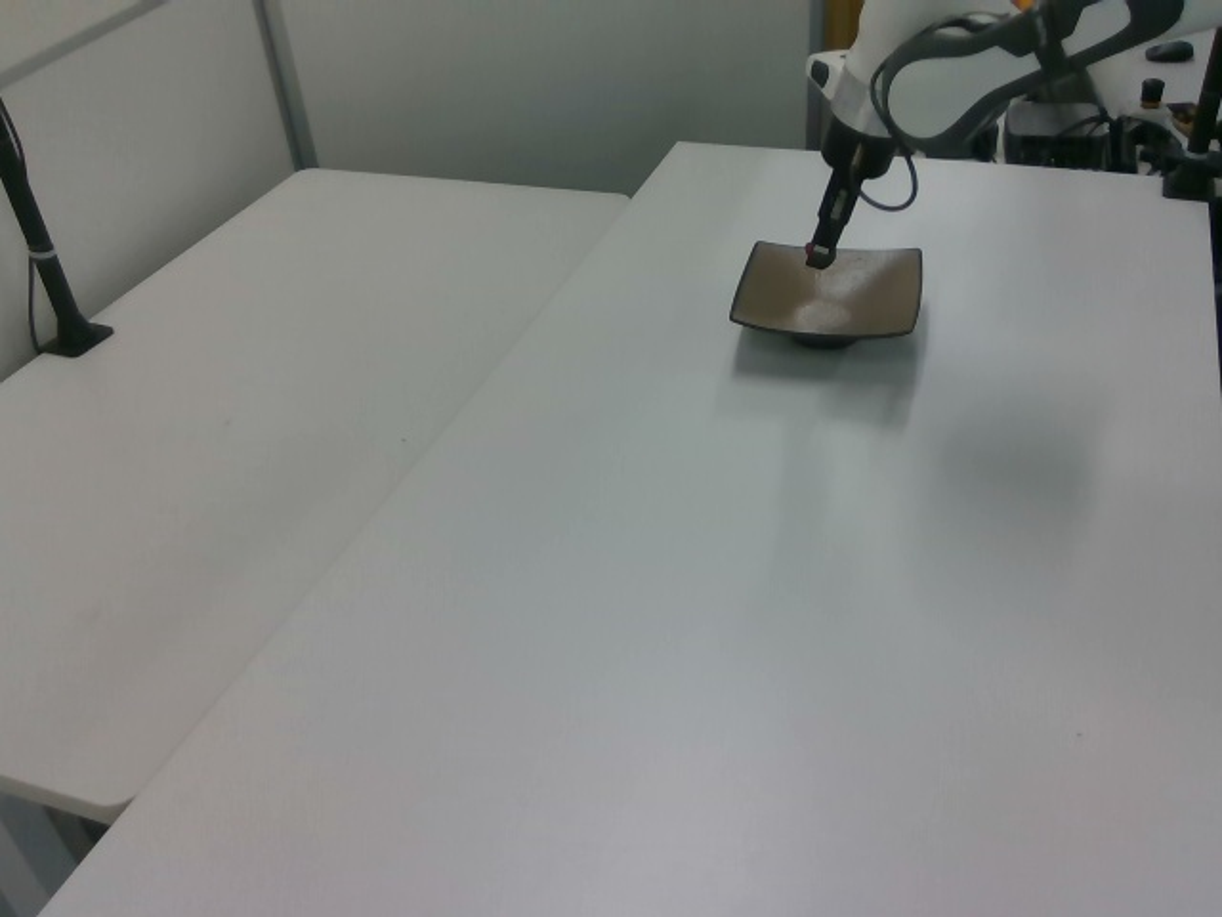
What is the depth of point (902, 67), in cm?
102.1
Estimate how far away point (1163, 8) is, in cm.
89.3
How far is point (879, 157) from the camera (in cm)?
119.6
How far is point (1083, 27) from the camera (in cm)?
92.5
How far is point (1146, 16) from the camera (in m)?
0.900
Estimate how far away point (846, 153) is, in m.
1.198
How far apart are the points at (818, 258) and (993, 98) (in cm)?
34.0
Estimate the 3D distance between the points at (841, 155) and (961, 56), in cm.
22.6
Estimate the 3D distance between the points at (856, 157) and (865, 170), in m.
0.020
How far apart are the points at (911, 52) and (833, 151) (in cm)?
19.8
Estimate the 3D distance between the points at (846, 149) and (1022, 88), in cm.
24.5
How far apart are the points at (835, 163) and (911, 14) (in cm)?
17.7
